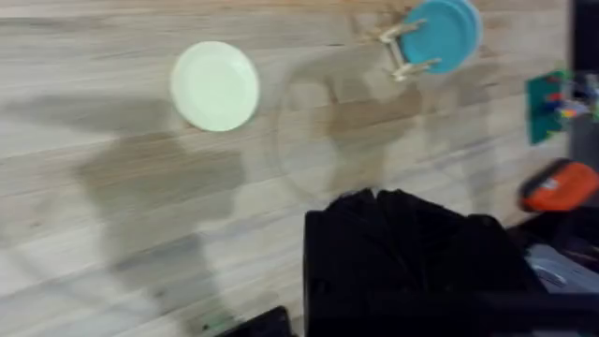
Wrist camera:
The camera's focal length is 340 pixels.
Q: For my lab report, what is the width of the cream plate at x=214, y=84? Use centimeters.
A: 12 cm
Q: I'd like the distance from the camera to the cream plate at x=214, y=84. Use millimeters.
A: 446 mm
